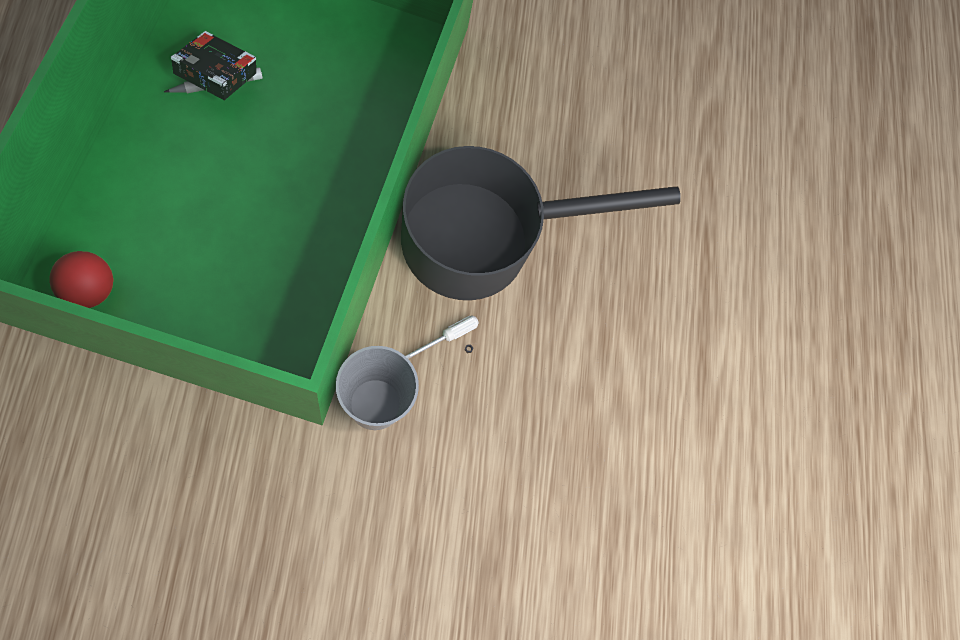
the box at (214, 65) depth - 1.073 m
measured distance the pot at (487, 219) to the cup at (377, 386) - 0.266 m
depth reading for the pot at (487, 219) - 1.117 m
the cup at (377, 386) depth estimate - 1.027 m
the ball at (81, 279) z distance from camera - 0.954 m
